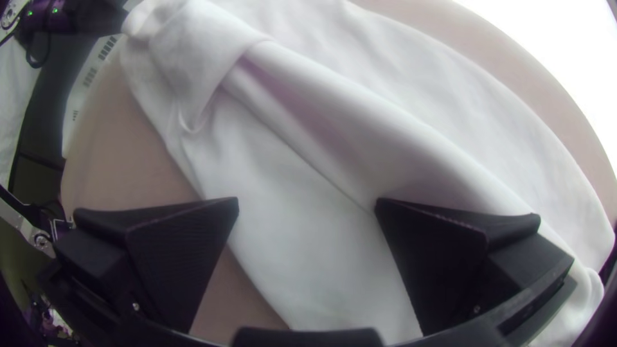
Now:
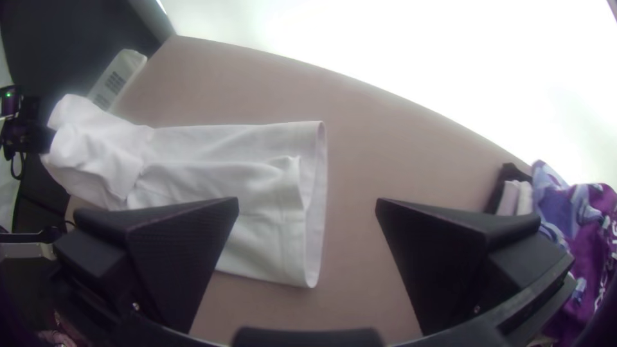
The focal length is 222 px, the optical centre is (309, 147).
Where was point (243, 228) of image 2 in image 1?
[318, 317]
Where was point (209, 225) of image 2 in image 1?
on the gripper
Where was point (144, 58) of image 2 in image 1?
out of view
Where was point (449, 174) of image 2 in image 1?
out of view
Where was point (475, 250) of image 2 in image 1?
on the gripper
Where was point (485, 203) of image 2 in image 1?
out of view
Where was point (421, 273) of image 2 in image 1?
on the gripper
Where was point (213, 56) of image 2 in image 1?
out of view
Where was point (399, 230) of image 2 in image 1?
on the gripper
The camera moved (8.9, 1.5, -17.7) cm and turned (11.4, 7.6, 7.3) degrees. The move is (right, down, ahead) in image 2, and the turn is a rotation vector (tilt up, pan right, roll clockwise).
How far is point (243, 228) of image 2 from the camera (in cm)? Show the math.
In image 1: (318, 317)
Lens distortion: too large to triangulate
Estimated depth ≈ 25.8 cm
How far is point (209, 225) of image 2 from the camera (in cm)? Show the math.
In image 1: it moves with the camera, so can't triangulate
Estimated depth ≈ 7.7 cm
